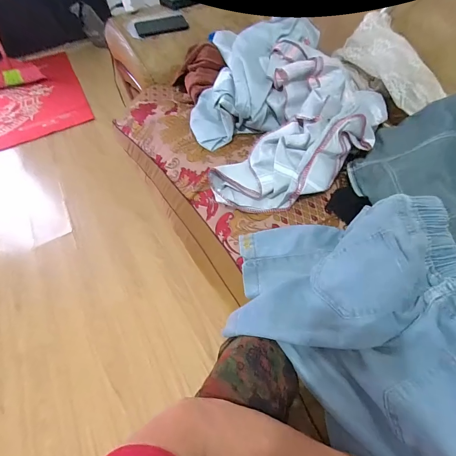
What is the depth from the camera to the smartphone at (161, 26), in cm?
91.0
